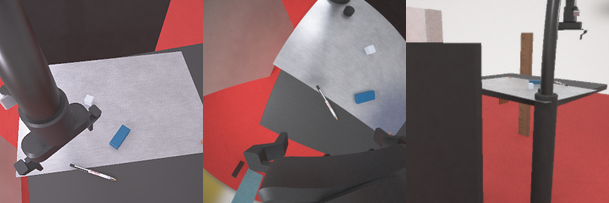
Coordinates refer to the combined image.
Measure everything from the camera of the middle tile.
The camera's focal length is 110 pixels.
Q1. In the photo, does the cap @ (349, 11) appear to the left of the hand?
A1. no

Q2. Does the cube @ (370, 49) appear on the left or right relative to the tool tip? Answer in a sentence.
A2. From the hand's current position, the cube @ (370, 49) is to the right.

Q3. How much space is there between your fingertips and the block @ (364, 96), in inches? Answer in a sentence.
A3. The straight-line distance between the gripper tips and the block @ (364, 96) is 10.3 in.

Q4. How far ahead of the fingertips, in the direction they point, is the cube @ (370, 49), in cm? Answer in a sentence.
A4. Only counting the approach direction, the cube @ (370, 49) is forward of the fingertip plane by 19.5 cm.

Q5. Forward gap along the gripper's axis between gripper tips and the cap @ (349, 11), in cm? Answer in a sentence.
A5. Counting only the direction the gripper points, the cap @ (349, 11) is ahead of the jaw tips by 18.6 cm.

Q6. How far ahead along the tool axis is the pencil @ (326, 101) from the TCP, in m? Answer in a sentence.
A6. In the gripper's forward direction, the gap from the tips to the pencil @ (326, 101) measures 0.226 m.

